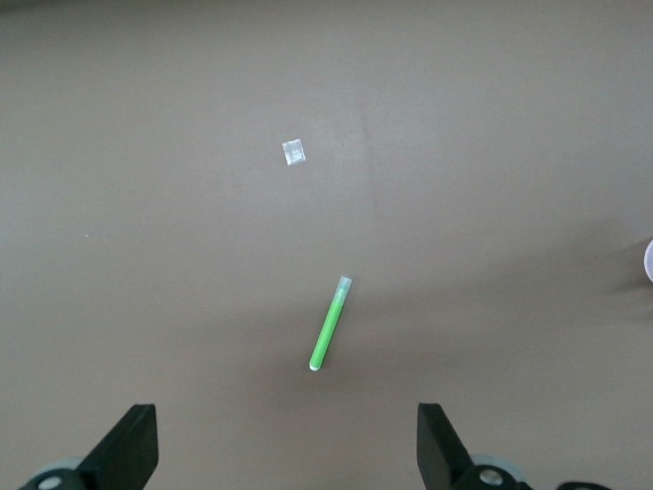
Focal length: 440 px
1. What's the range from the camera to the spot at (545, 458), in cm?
58.8 centimetres.
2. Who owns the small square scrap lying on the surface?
The photo can't show who owns the scrap.
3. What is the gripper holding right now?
The gripper isn't holding anything; its jaws are open and empty.
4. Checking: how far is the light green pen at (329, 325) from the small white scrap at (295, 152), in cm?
22.4 centimetres.
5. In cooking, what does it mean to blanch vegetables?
It means to boil them briefly and then cool them quickly, usually in ice water.
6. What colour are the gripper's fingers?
The gripper's fingers are black.
